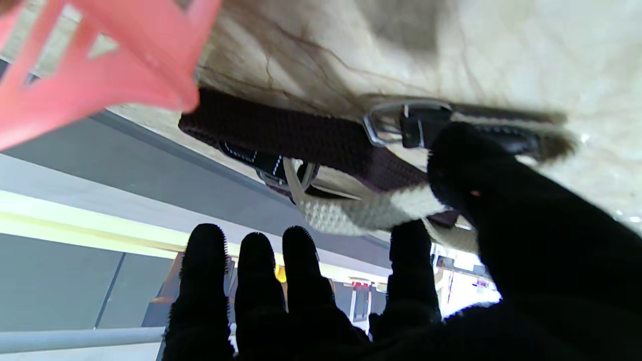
Q: Give the 3D distance separating the metal buckle at pixel (385, 123) and the dark brown belt at pixel (301, 132). No need to be exact. Write numbers in words.
A: Fifty millimetres.
Q: What's the camera's distance to the metal buckle at pixel (385, 123)? No need to be exact. Write numbers in words.
A: One hundred fifty-seven millimetres.
Q: Tell me which of the point at (418, 115) and the dark brown belt at pixel (301, 132) sits nearer to the lens.
A: The point at (418, 115).
